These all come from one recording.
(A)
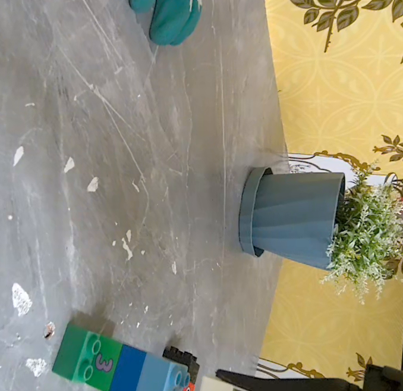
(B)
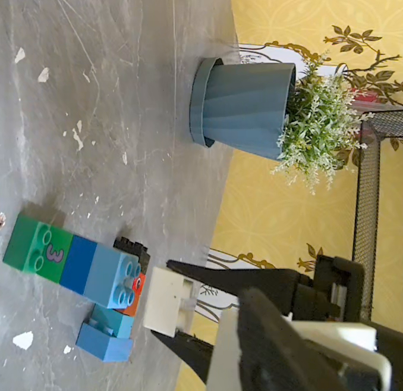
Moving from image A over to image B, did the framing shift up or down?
Down
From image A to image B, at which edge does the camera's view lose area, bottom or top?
Top
